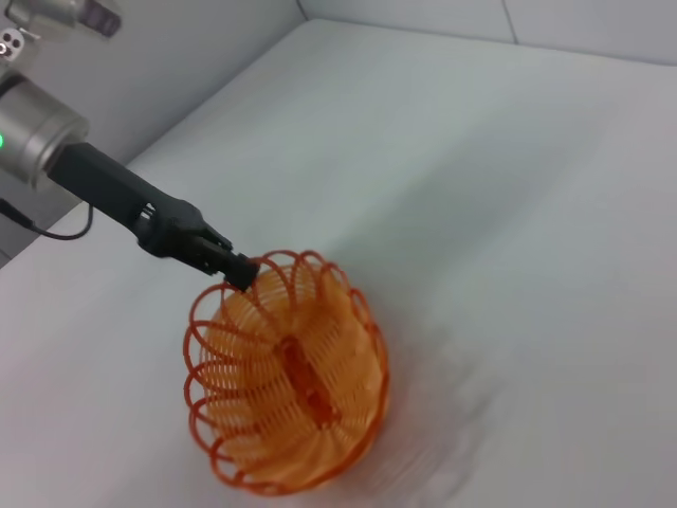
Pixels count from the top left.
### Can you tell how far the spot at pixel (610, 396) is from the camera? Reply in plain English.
It's roughly 15.3 inches from the lens.

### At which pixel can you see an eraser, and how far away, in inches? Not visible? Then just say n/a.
n/a

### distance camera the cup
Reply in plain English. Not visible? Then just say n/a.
n/a

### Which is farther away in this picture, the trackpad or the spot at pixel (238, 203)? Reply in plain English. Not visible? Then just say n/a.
n/a

